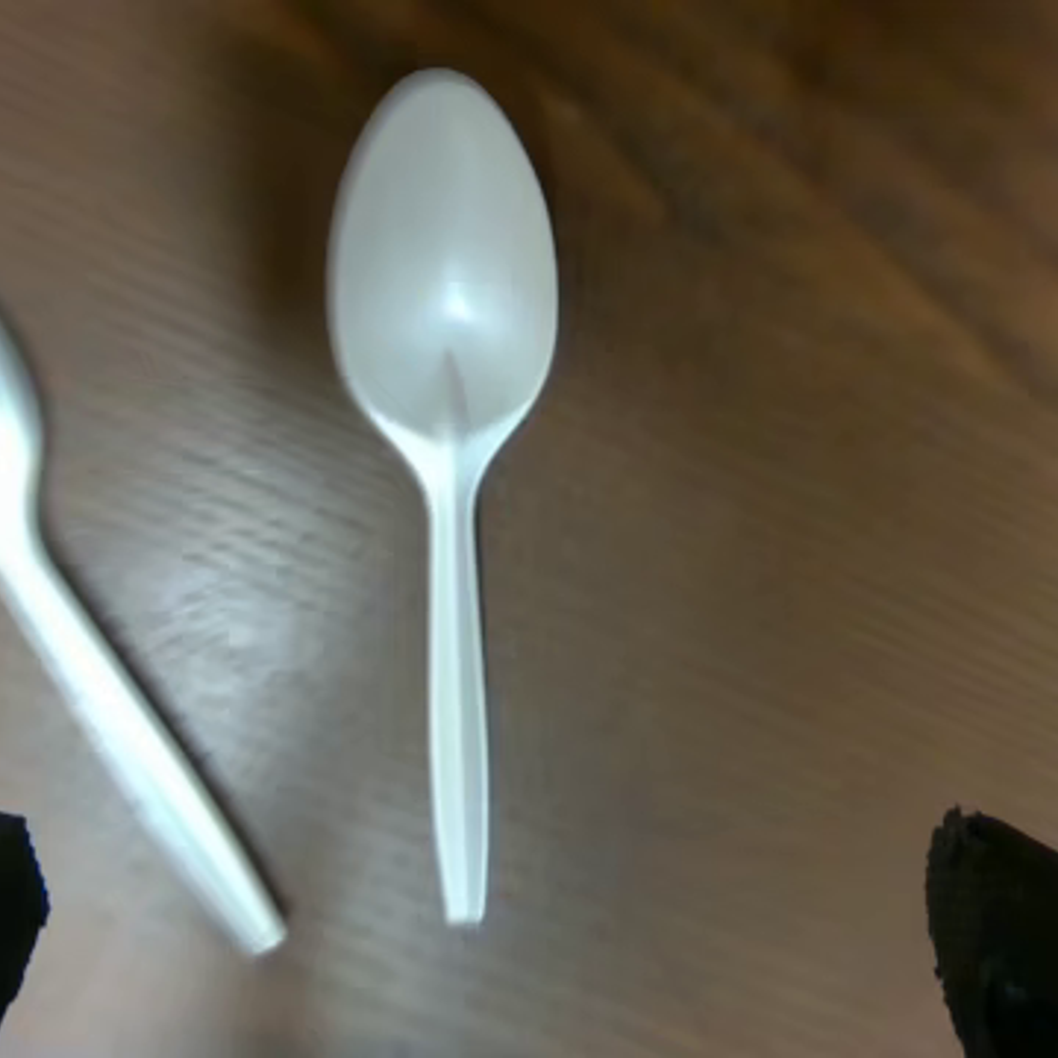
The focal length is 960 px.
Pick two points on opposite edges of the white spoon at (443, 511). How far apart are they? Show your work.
Physical span ≈ 16.1 cm
Edge pixels: (443, 72), (443, 891)
Span in pixels = 891 - 72 = 819 px
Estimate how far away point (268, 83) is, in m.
0.157
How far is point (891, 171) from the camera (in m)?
0.167
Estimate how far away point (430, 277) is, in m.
0.161
